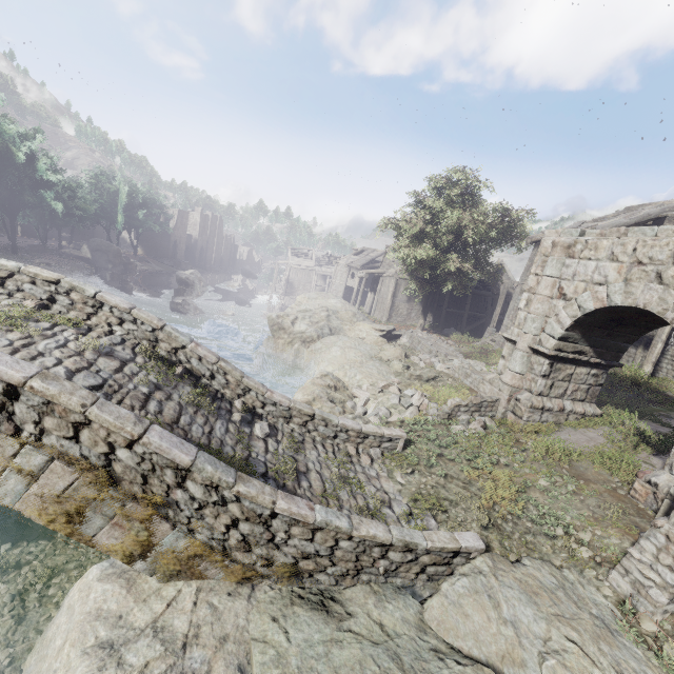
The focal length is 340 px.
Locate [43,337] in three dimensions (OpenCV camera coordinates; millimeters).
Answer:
(-5307, 10, 6098)

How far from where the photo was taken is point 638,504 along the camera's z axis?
742 cm

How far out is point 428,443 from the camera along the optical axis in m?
10.1

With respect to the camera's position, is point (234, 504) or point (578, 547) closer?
point (234, 504)

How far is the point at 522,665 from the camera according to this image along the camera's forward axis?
15.1 ft

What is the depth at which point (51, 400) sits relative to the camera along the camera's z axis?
4.11m

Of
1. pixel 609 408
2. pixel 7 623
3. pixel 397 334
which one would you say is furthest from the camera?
pixel 397 334

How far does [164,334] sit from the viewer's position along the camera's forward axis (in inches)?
306

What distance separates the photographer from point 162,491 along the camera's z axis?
476cm

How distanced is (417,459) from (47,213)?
46246mm

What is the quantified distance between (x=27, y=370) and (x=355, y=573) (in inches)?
228

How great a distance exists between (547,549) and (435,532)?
2473 millimetres

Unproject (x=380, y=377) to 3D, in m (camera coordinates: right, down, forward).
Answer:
(1.97, 1.82, 15.16)

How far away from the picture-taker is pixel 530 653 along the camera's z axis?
185 inches

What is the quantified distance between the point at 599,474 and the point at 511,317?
15.5 metres

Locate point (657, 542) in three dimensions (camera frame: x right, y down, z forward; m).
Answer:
(5.25, 3.37, 5.52)

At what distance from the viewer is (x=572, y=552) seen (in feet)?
21.5

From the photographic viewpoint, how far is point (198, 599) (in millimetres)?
4902

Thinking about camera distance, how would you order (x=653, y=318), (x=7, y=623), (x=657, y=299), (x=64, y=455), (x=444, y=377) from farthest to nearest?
(x=444, y=377) > (x=653, y=318) > (x=657, y=299) > (x=7, y=623) > (x=64, y=455)

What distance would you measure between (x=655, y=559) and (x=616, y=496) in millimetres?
2491

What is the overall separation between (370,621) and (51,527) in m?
4.67

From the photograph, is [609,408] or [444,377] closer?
[609,408]
